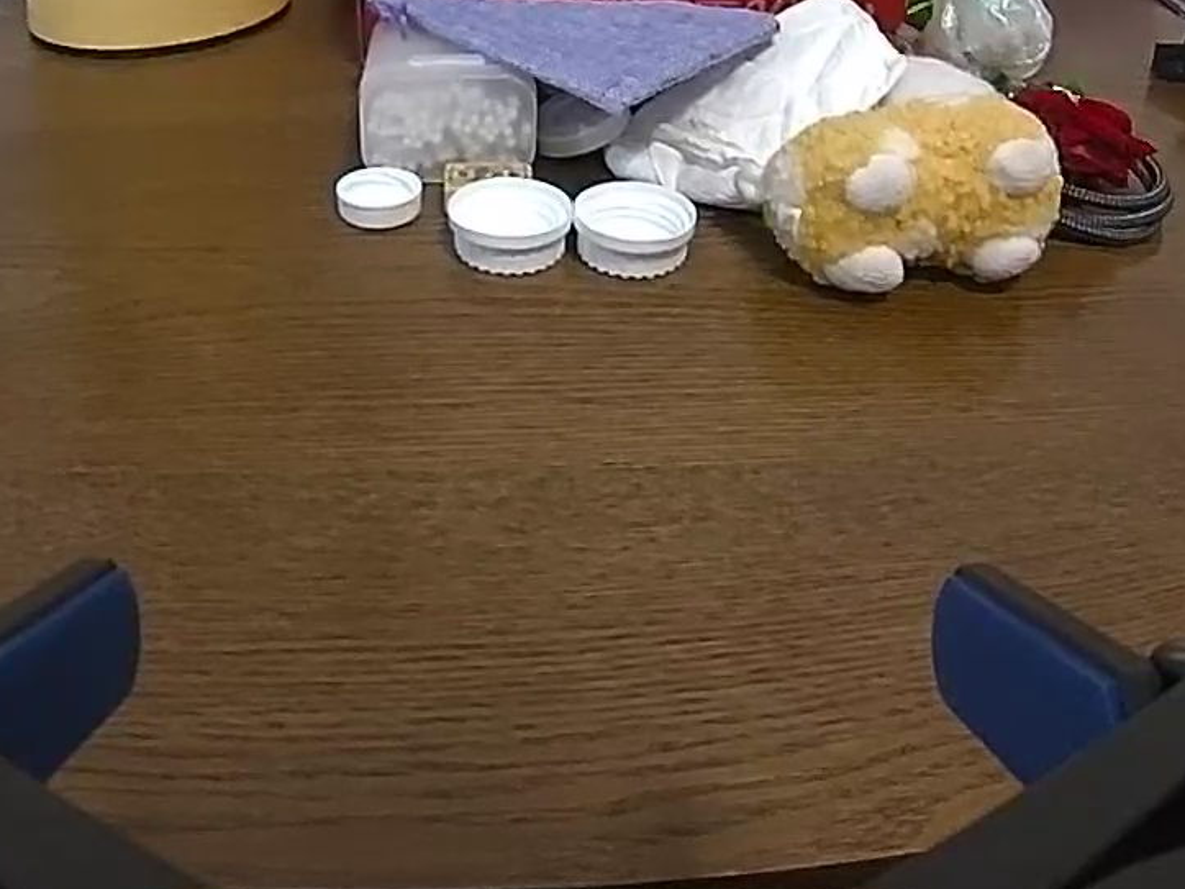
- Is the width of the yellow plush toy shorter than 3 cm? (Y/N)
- N.
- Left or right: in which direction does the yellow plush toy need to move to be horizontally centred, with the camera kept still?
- Left.
